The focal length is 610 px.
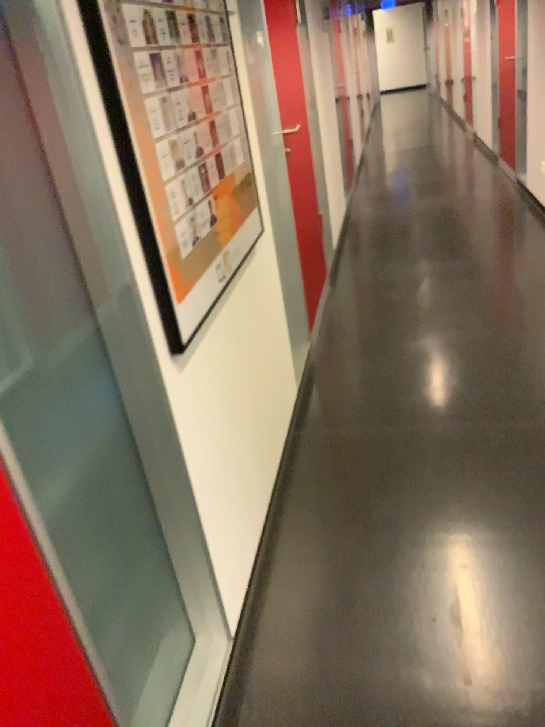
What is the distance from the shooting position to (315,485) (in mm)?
2143

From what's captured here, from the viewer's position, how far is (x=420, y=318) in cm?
329

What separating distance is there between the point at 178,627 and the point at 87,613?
22.8 inches

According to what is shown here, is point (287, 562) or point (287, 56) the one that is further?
point (287, 56)

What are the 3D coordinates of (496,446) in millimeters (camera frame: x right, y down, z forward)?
(804, 321, 2180)

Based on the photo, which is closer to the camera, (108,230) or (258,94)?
(108,230)

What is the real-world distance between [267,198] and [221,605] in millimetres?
1473

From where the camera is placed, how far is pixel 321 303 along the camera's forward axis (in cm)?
358

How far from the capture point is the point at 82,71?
3.21 feet

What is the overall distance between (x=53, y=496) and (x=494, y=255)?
3.71 metres

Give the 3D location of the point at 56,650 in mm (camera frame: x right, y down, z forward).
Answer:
(-282, 388, 805)

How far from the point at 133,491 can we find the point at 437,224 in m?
4.09

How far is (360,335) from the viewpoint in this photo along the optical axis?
10.5 feet

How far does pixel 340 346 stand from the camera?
311cm

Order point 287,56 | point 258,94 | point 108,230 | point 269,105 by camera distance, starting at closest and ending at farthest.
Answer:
point 108,230
point 258,94
point 269,105
point 287,56

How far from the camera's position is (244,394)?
180 centimetres

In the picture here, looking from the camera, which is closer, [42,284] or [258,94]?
[42,284]

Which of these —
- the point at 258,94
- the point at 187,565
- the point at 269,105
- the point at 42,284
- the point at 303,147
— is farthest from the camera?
the point at 303,147

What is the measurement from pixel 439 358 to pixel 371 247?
187cm

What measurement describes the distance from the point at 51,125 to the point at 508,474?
1725 mm

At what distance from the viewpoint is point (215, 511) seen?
1523 millimetres

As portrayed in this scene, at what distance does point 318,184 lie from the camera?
405 centimetres

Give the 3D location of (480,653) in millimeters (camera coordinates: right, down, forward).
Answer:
(499, 711, 1463)
